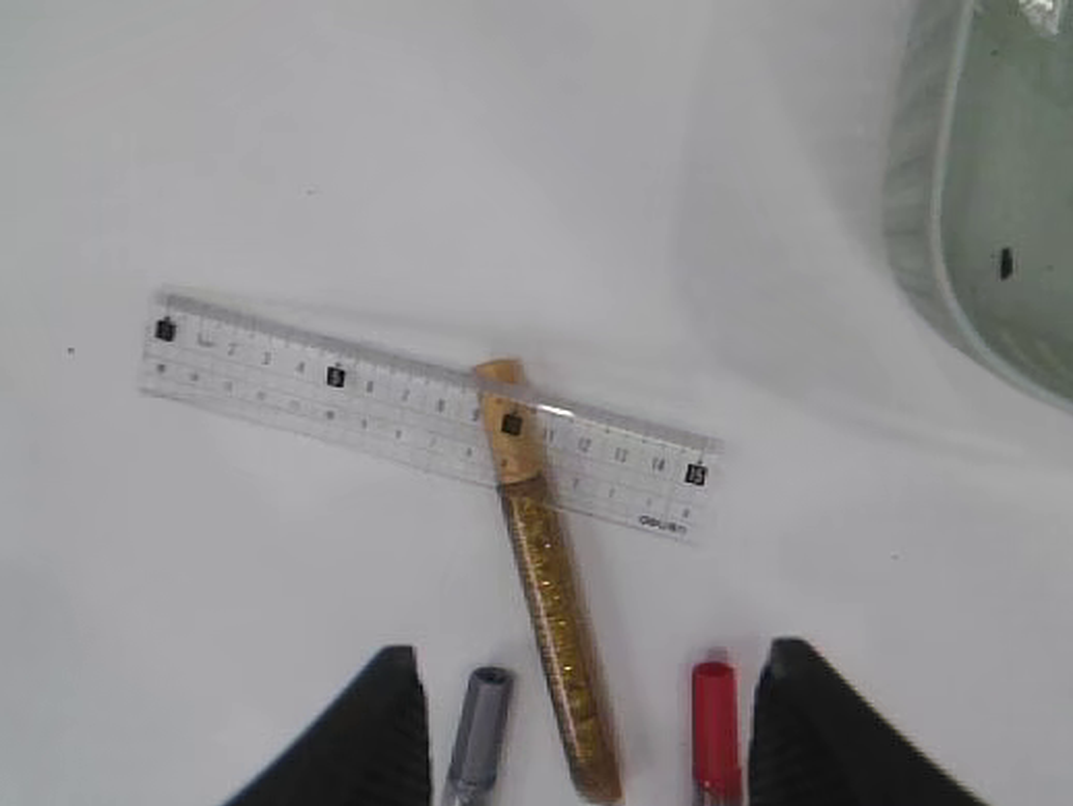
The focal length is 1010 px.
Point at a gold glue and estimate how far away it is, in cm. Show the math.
Location: (554, 601)
Endpoints: (496, 362), (605, 804)
Size in the image = sqrt((605 - 496)^2 + (804 - 362)^2) = 455 px
Actual size: about 12.6 cm
Distance from the camera = focal length * actual size / size in the image = 1010 * 12.6 / 455 = 28.0 cm
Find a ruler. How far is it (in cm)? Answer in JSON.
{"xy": [429, 415], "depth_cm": 27.8}
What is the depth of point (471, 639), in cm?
29.3
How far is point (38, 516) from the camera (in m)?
0.296
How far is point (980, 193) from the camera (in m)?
0.258
